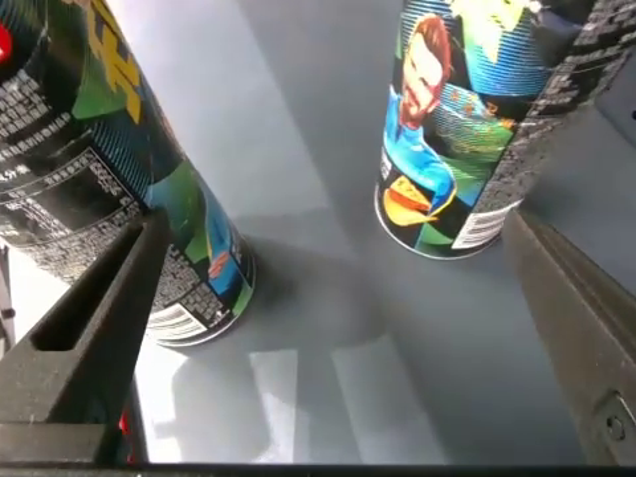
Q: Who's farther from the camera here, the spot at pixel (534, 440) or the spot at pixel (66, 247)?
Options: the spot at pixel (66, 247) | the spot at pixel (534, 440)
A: the spot at pixel (534, 440)
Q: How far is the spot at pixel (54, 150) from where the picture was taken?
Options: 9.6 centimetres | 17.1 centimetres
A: 9.6 centimetres
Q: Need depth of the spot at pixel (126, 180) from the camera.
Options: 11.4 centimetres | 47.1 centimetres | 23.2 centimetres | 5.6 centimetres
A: 11.4 centimetres
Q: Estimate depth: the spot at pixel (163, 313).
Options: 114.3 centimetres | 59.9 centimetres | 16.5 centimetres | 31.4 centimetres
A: 16.5 centimetres
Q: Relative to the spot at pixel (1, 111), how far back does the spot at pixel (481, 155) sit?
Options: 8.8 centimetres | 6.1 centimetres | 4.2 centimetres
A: 6.1 centimetres
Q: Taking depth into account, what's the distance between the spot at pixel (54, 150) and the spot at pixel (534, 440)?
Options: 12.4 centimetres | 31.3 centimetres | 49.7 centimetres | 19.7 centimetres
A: 19.7 centimetres
